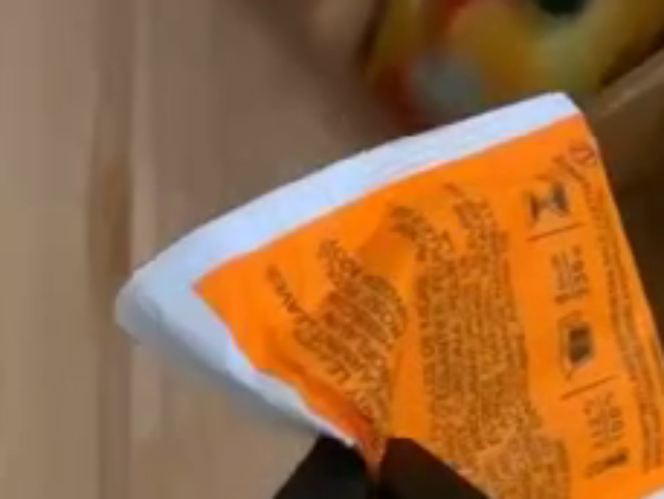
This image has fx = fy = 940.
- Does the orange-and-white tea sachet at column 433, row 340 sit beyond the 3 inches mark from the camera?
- yes
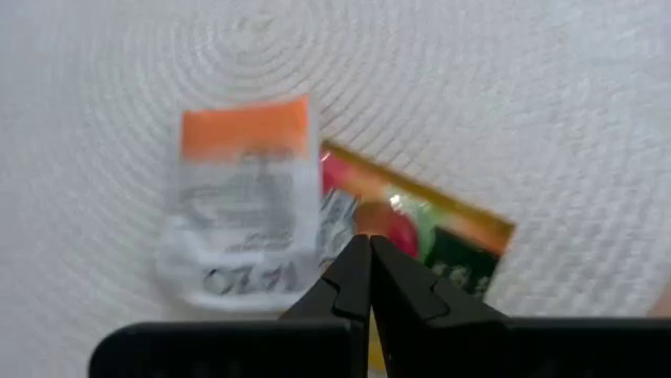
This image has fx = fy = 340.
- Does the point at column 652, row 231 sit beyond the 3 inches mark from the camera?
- yes
